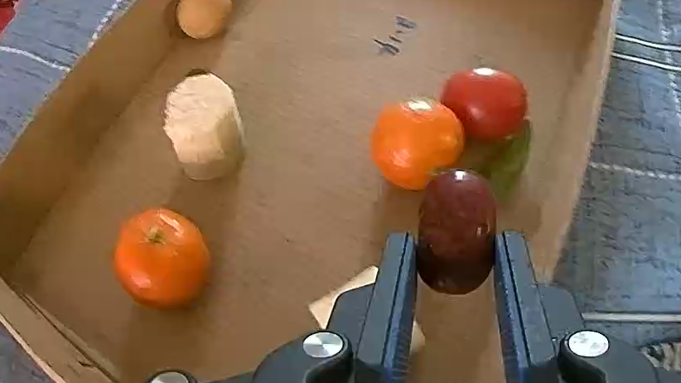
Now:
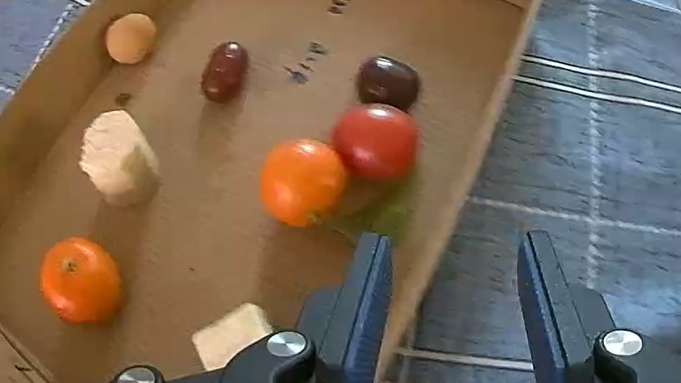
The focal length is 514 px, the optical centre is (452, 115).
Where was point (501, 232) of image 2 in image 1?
[607, 191]
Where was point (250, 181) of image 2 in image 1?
[349, 148]
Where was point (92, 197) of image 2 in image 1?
[168, 171]
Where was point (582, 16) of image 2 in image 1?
out of view
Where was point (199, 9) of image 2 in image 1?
out of view
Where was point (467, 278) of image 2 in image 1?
[581, 236]
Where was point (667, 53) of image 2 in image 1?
out of view
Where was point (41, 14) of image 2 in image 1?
out of view
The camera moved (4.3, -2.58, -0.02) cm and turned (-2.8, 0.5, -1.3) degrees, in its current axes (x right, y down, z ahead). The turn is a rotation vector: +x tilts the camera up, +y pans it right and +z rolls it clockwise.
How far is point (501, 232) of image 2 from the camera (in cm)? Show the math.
Same point in image 1: (607, 191)
Lens distortion: small
With the camera's turn undone = (607, 191) rotated by (2.8, -0.5, 1.3) degrees = (600, 169)
Shift in x = 600 − 501 = 99 px
Pixels from centre = 600 − 452 = 148 px
Depth = (focal length × move right − pixels from centre × move ahead) ÷ shift = (514 × 4.3 − 148 × (-0.02)) ÷ 99 = (2210.2 − (-2.96)) ÷ 99 = 2213.16 ÷ 99 = 22.4 cm
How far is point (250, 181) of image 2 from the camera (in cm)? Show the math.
Same point in image 1: (349, 148)
Lens distortion: too large to triangulate
Estimated depth ≈ 21.0 cm
